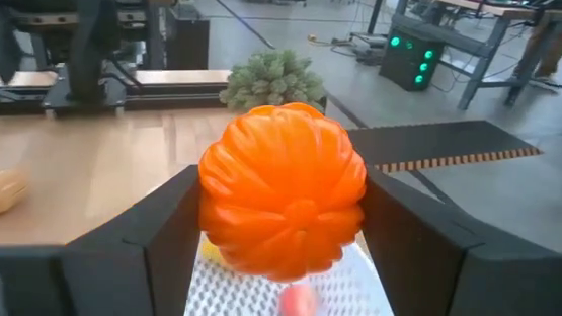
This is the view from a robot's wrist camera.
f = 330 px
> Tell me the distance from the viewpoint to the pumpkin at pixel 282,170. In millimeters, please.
90 mm.
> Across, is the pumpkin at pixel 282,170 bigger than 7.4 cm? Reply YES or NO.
NO.
